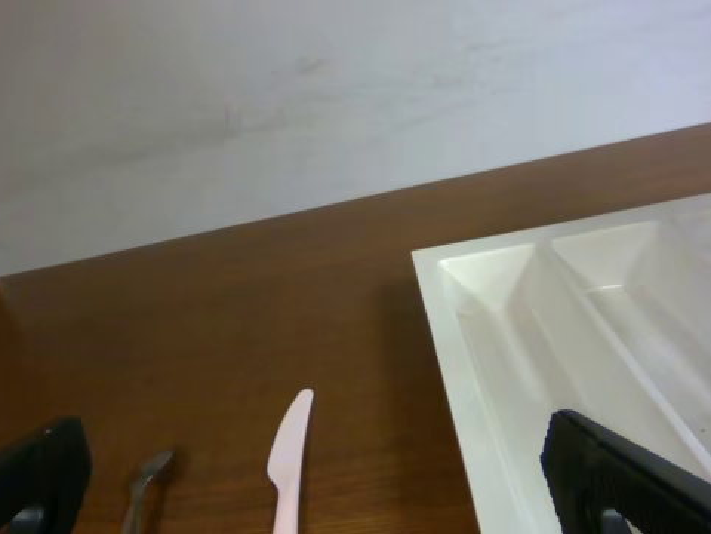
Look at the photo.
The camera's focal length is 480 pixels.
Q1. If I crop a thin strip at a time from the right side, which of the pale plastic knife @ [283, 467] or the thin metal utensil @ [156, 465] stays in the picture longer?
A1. The thin metal utensil

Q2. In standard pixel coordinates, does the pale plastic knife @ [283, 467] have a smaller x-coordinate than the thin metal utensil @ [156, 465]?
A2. No

